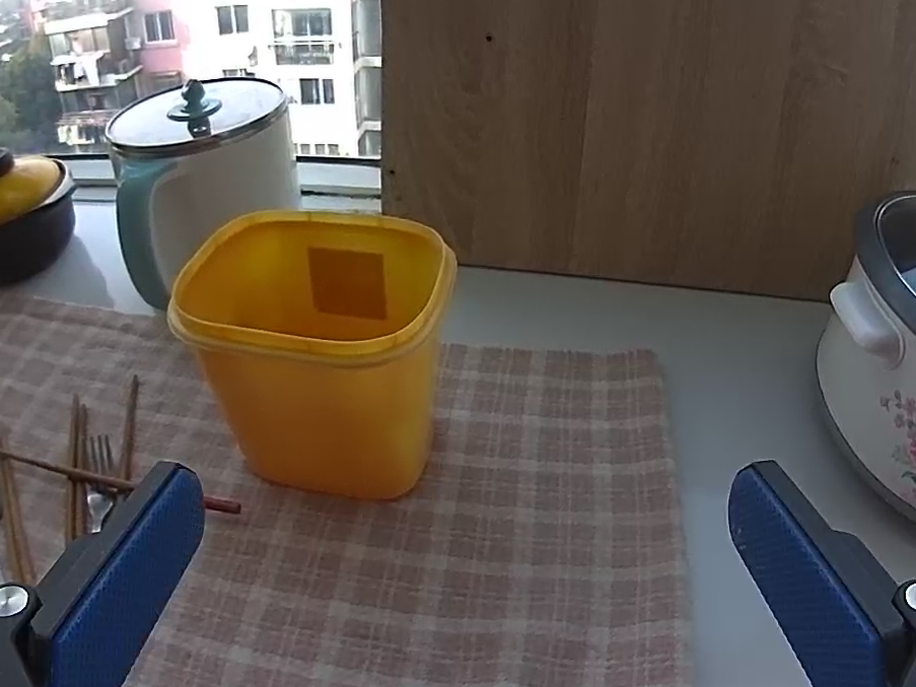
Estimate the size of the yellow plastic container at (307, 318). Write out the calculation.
Actual size ≈ 16.8 cm
Opposite edges: (284, 484), (322, 212)
Size in the image = √((322 − 284)² + (484 − 212)²) = 275 px
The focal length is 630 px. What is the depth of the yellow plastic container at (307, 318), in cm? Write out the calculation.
Depth = focal length × actual size ÷ size in the image = 630 × 16.8 ÷ 275 = 38.5 cm
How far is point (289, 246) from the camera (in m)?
0.378
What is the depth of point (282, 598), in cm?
30.9
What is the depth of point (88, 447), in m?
0.381
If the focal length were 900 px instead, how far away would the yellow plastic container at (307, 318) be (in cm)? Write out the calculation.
Depth = focal length × actual size ÷ size in the image = 900 × 16.8 ÷ 275 = 55.0 cm
